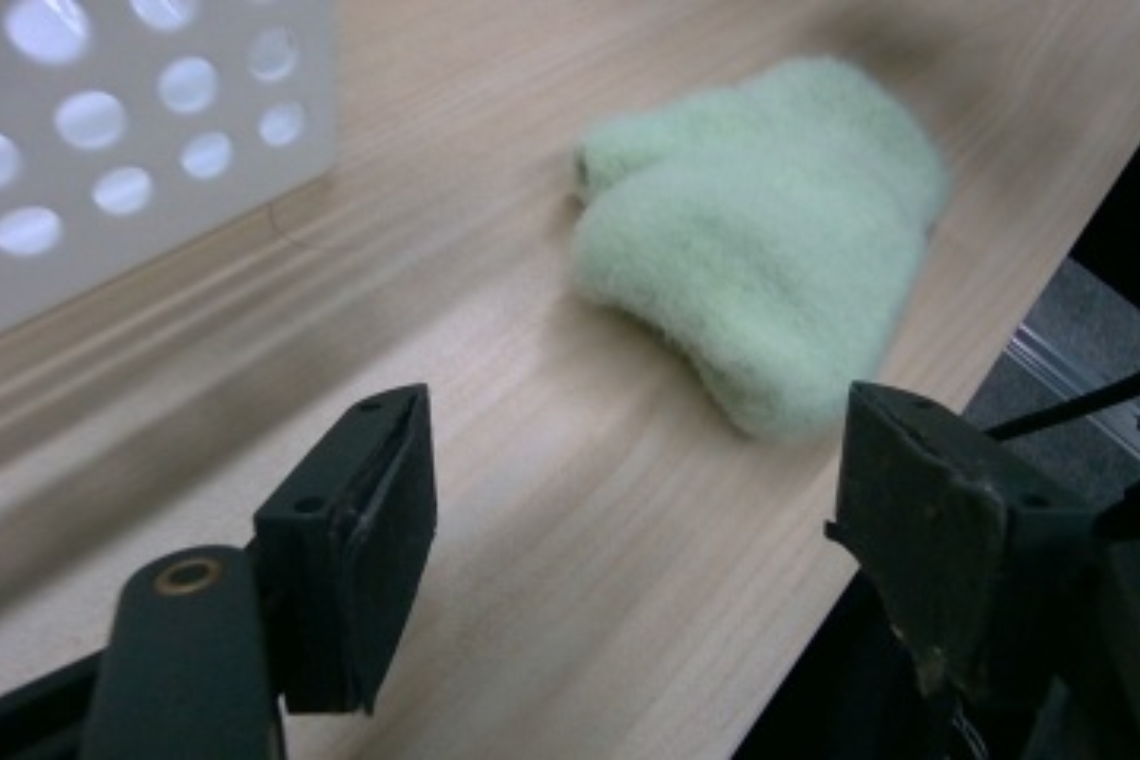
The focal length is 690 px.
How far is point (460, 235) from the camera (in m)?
0.155
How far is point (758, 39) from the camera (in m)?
0.222
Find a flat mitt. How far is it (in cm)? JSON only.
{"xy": [771, 251], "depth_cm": 14.0}
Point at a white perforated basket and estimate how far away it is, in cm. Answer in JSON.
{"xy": [106, 144], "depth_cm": 10.4}
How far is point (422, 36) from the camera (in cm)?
18.2
